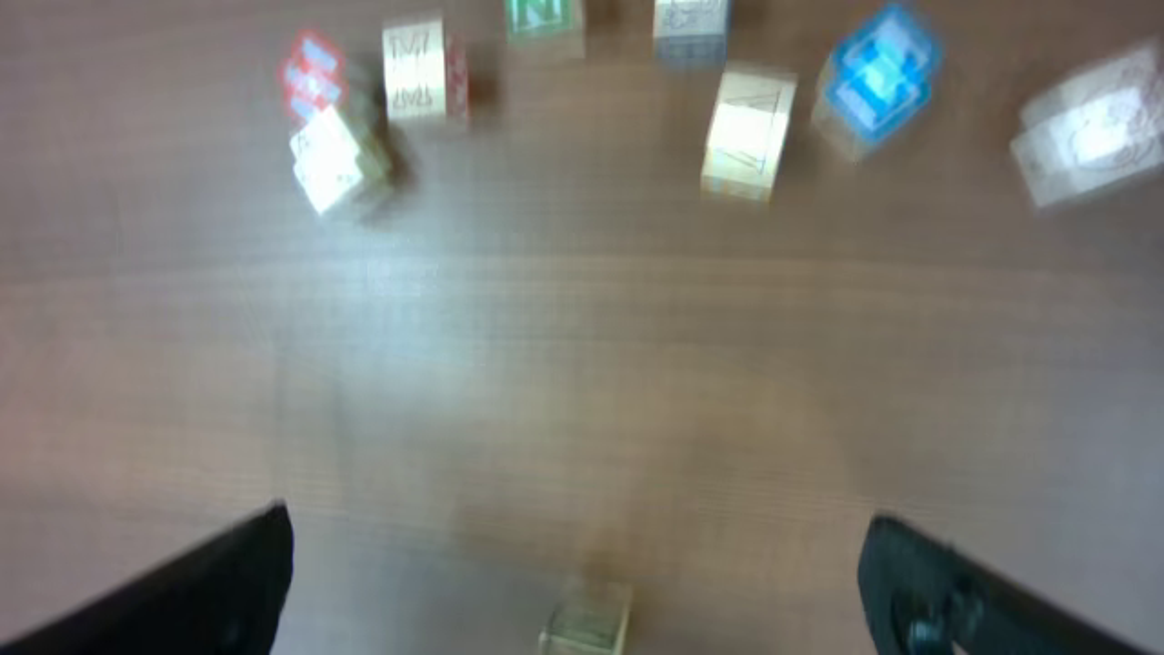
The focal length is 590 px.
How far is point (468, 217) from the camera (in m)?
0.299
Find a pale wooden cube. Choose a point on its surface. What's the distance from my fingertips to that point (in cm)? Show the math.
Where the fingertips would meet: pixel (575, 542), depth ≈ 9.5 cm
Pale wooden cube: pixel (753, 100), depth ≈ 23.9 cm
Ahead = object depth − fingertip depth = 23.9 − 9.5 = 14.4 cm
Right of the fingertips ≈ 7.2 cm
Down from the fingertips ≈ -12.6 cm
Distance = √(ahead² + right² + down²) = √(14.4² + 7.2² + (-12.6)²) = 20.4 cm
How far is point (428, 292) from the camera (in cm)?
30.4
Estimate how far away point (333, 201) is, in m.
0.295
